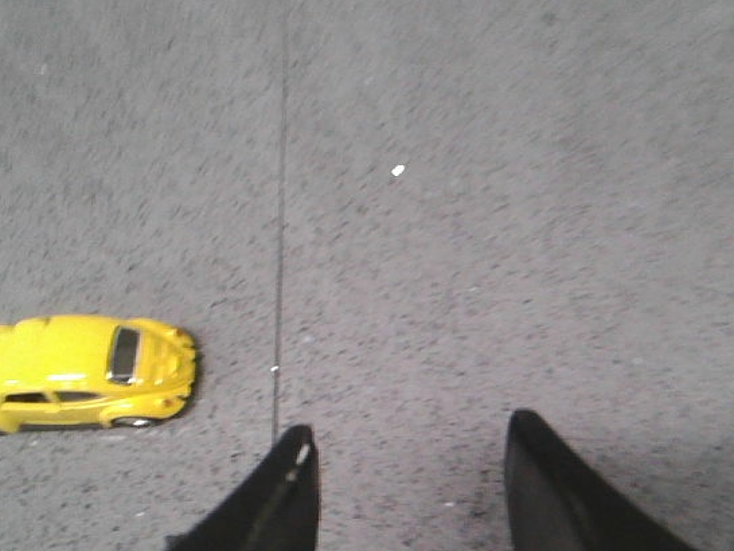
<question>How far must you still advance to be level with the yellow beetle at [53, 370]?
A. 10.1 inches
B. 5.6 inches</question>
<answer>B. 5.6 inches</answer>
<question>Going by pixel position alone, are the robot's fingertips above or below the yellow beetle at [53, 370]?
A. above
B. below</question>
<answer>B. below</answer>
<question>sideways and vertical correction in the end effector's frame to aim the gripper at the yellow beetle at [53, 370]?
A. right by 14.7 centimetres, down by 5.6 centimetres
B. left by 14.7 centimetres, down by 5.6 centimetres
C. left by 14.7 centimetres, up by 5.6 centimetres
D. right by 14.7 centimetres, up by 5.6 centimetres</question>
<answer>B. left by 14.7 centimetres, down by 5.6 centimetres</answer>
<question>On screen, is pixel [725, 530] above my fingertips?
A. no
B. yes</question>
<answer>A. no</answer>
